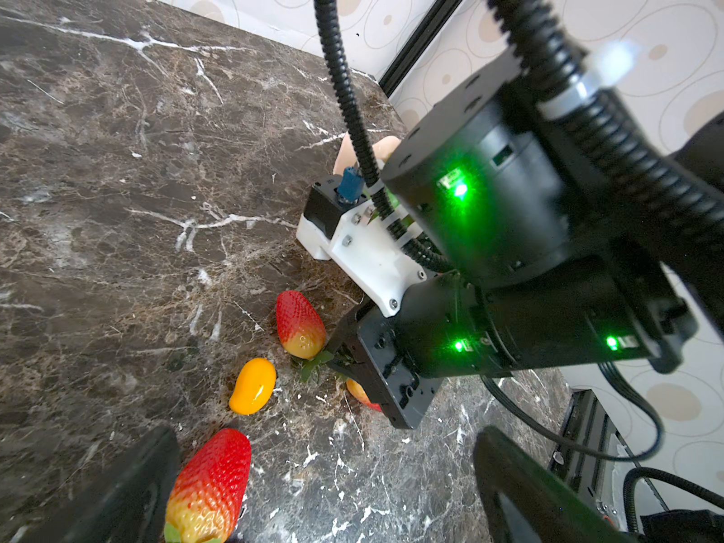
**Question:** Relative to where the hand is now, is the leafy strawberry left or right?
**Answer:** left

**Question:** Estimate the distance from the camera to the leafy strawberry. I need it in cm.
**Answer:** 24.6

